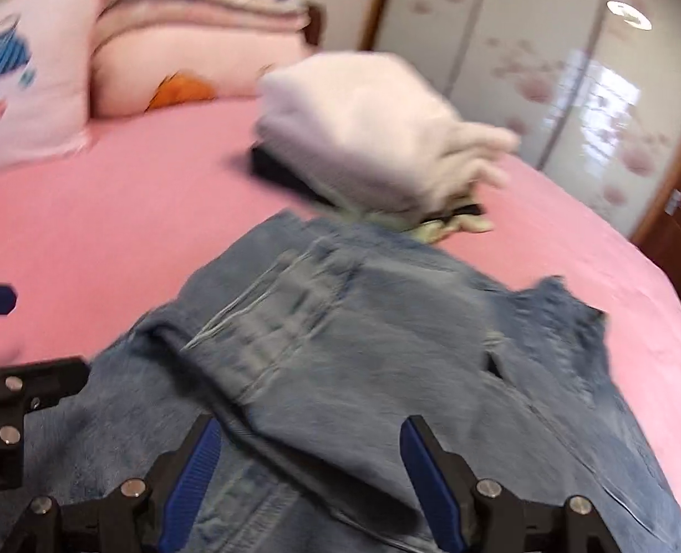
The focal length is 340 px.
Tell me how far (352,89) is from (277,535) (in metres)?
0.452

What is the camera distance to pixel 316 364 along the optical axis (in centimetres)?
19.6

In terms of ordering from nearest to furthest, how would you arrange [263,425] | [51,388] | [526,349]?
1. [51,388]
2. [263,425]
3. [526,349]

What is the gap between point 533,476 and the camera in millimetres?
191

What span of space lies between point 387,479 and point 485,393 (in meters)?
0.131

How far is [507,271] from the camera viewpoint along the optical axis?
1.394ft

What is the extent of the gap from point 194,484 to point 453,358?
189 mm

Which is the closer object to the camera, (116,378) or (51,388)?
(51,388)

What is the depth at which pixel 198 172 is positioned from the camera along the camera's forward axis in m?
0.406

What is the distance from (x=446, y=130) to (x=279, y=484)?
0.352 meters

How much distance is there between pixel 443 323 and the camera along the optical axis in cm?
24.1

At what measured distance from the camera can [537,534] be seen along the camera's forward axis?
53 mm

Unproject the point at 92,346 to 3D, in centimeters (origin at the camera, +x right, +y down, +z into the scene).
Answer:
(-16.9, 4.1, 18.3)

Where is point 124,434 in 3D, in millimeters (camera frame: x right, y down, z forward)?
(-119, 83, 143)

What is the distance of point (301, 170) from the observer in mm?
410

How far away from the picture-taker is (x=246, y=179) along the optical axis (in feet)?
1.366

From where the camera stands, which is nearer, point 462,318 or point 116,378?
point 116,378

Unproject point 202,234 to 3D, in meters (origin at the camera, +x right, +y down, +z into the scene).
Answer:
(-0.131, -0.043, 0.306)

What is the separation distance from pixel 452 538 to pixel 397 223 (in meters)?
0.341

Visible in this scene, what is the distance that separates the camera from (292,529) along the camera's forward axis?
0.451 ft

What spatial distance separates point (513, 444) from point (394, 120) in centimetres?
34.1

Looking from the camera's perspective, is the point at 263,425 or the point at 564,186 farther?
the point at 564,186

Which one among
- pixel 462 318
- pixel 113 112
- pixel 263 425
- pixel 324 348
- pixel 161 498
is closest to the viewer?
pixel 161 498
